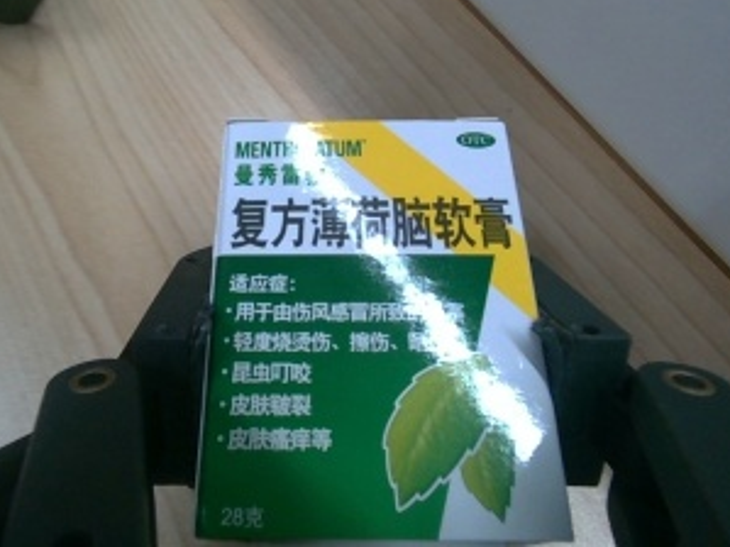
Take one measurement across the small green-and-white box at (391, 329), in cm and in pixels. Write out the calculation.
Physical span ~ 4.2 cm
Edges: (211, 329), (531, 329)
Span in the image = 531 - 211 = 320 px
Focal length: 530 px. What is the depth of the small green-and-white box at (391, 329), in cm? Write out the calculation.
Depth = focal length * physical span / span in the image = 530 * 4.2 / 320 = 7.0 cm
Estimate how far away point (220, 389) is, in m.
0.067
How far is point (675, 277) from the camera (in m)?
0.123
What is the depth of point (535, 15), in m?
0.144
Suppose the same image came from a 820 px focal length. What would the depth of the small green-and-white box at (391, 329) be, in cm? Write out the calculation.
Depth = focal length * physical span / span in the image = 820 * 4.2 / 320 = 10.8 cm
